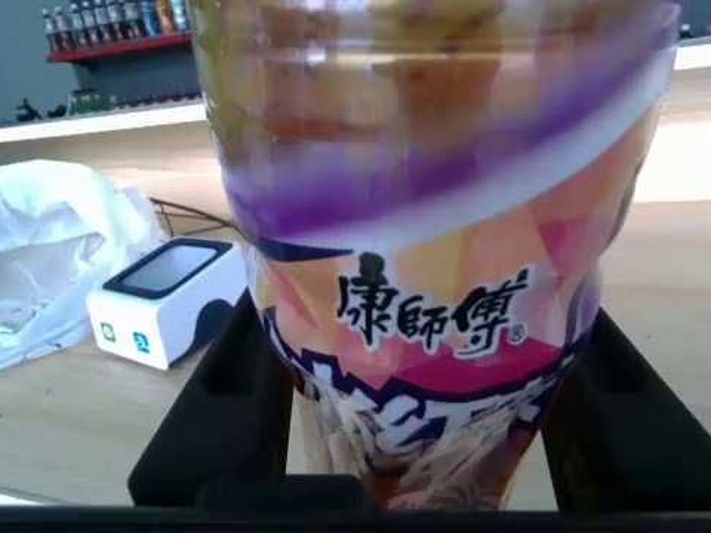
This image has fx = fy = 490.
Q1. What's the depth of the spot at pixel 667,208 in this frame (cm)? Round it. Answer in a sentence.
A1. The scene depth at the spot at pixel 667,208 is 52 cm.

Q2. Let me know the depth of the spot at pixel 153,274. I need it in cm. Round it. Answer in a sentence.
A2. The z-distance from the camera to the spot at pixel 153,274 is 43 cm.

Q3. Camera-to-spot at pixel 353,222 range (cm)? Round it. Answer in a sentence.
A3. The z-distance from the camera to the spot at pixel 353,222 is 6 cm.

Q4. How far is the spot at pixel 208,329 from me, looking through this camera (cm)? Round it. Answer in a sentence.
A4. Measured from the camera, the spot at pixel 208,329 is 42 cm away.

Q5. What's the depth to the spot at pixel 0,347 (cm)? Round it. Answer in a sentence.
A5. In camera coordinates, the spot at pixel 0,347 has a depth of 44 cm.

